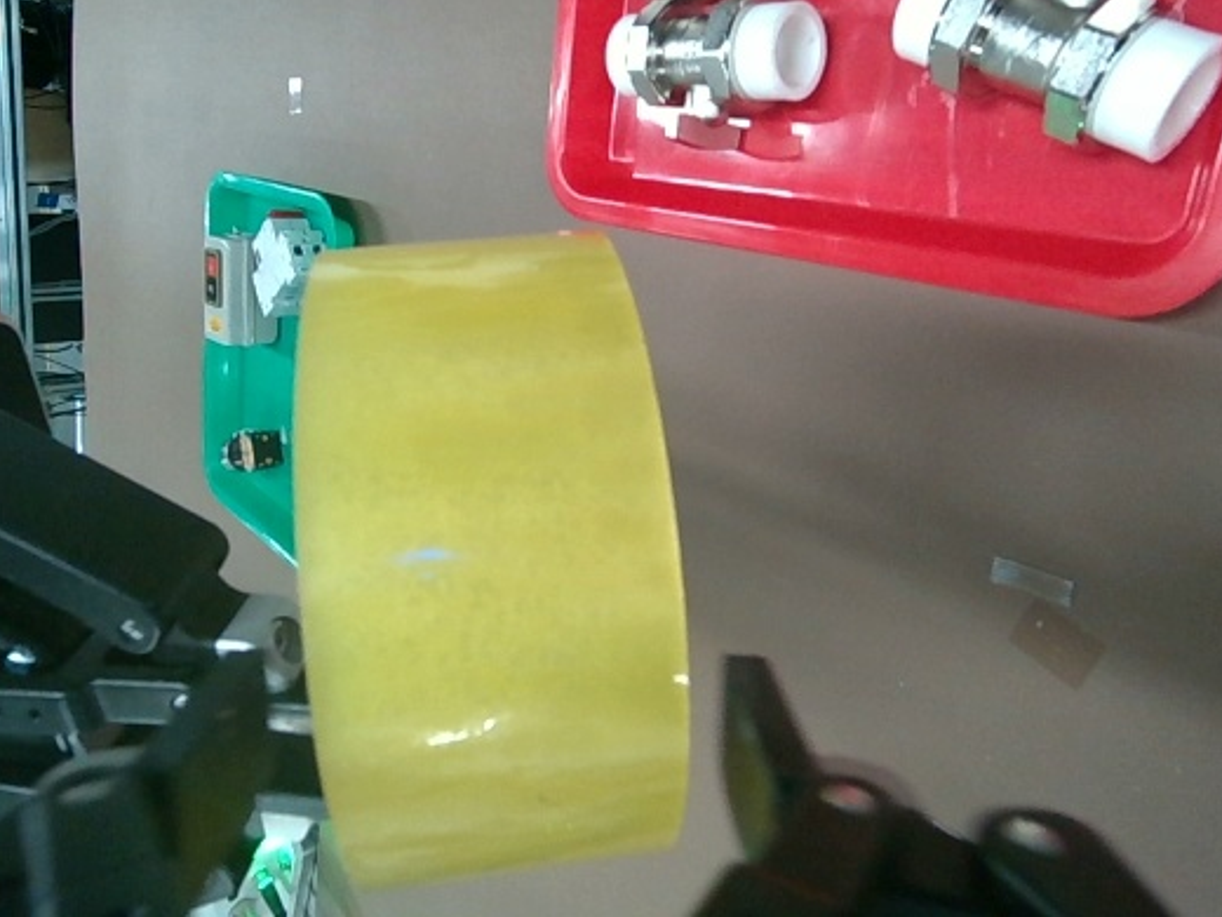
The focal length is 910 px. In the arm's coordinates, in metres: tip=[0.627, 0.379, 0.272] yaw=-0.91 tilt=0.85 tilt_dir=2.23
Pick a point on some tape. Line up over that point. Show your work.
Tape: pixel (492, 570)
Going straight down, the gripper lands at: (1067, 452)
Offset right in the image ~ 0.028 m (measured parallel to the ground, though from here the point appears left of the landing spot)
Offset up in the image ~ 0.034 m (measured parallel to the ground, though from here the point appears below the landing spot)
Image right, in the arm's axes = (cos(yaw), sin(yaw)) = (cos(-0.91), sin(-0.91)) = (0.614, -0.790)
Image up, in the arm's axes = (-sin(yaw), cos(yaw)) = (0.790, 0.614)
Move = offset right * image right + offset up * image up = 0.028 * (0.614, -0.790) + 0.034 * (0.790, 0.614) = (0.044, -0.001) m
New position = tip + move = (0.627, 0.379) + (0.044, -0.001) = (0.671, 0.378) m
Distance to move = sqrt(0.044**2 + (-0.001)**2) = 0.044 m
Lined up before the move (within 0.02 m)? 0.044 >= 0.02, so no
